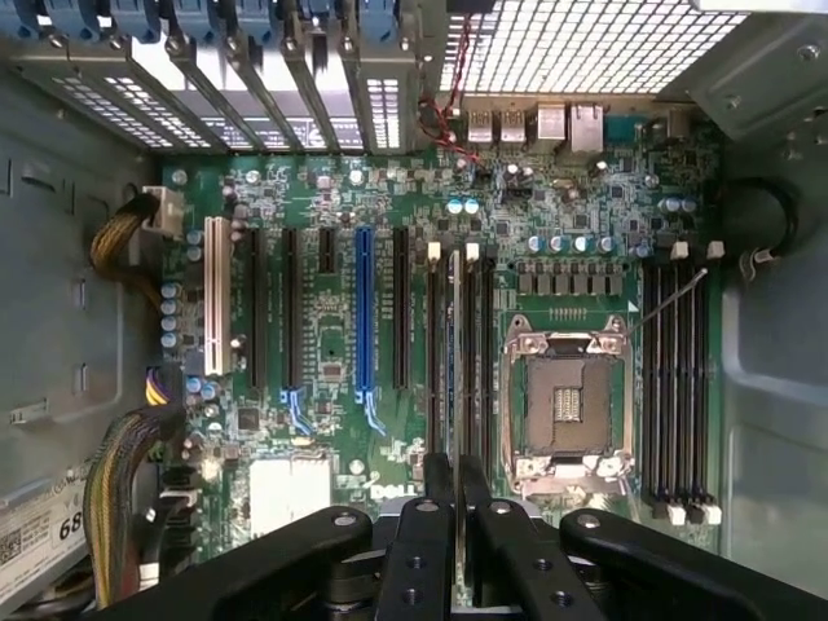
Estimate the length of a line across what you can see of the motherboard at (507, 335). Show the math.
Real span: about 31.6 cm
Endpoints: (162, 342), (718, 332)
Span in the image = sqrt((718 - 162)^2 + (342 - 332)^2) = 556 px
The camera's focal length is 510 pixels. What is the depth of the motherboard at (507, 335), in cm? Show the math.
Distance from the camera = focal length * real span / span in the image = 510 * 31.6 / 556 = 29.0 cm
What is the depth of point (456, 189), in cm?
29.1
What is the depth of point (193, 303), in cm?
28.7
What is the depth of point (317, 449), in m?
0.290
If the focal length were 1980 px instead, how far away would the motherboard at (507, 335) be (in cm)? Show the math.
Distance from the camera = focal length * real span / span in the image = 1980 * 31.6 / 556 = 112.5 cm
